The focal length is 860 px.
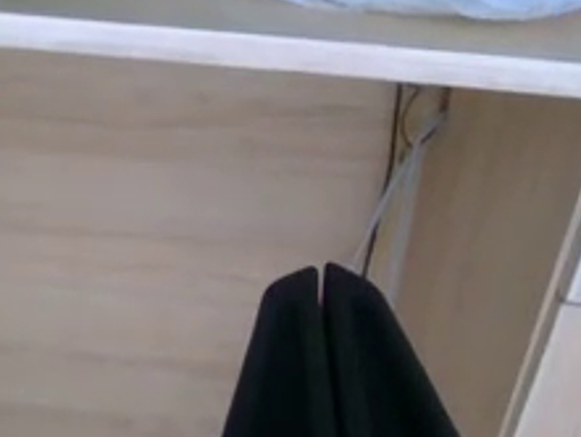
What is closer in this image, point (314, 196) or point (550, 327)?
point (550, 327)

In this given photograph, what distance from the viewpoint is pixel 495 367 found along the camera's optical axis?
0.616m

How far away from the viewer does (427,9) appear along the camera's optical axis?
0.460 metres

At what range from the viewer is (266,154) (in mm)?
918

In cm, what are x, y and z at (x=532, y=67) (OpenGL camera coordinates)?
(11.6, 7.2, -43.5)

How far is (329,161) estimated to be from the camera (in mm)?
922

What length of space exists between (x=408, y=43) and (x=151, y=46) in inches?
5.12

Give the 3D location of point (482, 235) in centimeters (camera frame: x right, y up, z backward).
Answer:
(14.6, -1.6, -67.2)

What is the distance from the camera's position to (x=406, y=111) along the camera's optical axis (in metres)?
0.870

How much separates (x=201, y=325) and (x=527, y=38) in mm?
657

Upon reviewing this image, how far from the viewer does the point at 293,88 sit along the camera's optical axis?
34.88 inches

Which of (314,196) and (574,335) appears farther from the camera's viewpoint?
(314,196)

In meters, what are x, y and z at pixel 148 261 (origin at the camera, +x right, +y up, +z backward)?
(-0.169, -0.053, -0.989)

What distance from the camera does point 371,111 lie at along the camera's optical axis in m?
0.891

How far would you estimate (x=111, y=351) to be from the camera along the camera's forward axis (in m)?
1.054

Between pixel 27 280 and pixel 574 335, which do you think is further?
pixel 27 280

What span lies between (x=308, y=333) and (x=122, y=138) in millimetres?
842

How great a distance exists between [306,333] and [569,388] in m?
0.506

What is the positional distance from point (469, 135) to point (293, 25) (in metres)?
0.323

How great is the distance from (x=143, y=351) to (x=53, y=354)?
114mm

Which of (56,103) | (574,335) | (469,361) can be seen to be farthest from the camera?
(56,103)

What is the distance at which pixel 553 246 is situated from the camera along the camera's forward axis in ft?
1.766

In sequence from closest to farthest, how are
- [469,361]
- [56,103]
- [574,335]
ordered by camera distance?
1. [574,335]
2. [469,361]
3. [56,103]
